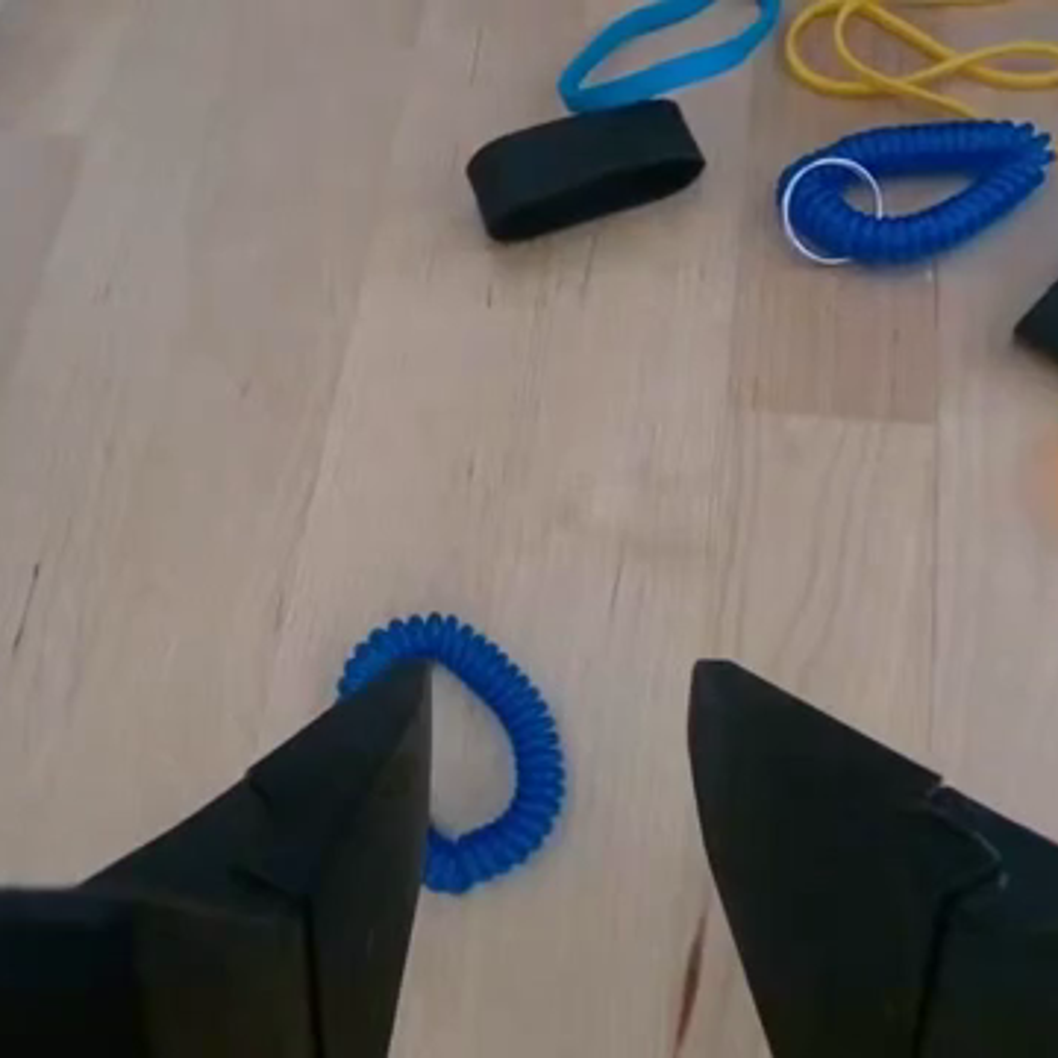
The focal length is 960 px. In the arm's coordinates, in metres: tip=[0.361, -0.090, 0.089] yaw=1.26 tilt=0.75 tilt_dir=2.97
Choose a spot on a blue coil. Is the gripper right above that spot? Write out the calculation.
Blue coil: pixel (471, 856)
Going straight down, the gripper lands at: (579, 804)
Gap right in the picture ≈ -0.022 m
Gap up in the picture ≈ -0.010 m
Picture right, in the arm's axes = (cos(yaw), sin(yaw)) = (cos(1.26), sin(1.26)) = (0.306, 0.952)
Picture up, in the arm's axes = (-sin(yaw), cos(yaw)) = (-0.952, 0.306)
Move = gap right × picture right + gap up × picture up = -0.022 × (0.306, 0.952) + (-0.010) × (-0.952, 0.306) = (0.003, -0.024) m
Goal = tip + move = (0.361, -0.090) + (0.003, -0.024) = (0.364, -0.114) m
Length of the move = √(0.003² + (-0.024)²) = 0.024 m
Lined up (within 0.02 m)? 0.024 ≥ 0.02, so no
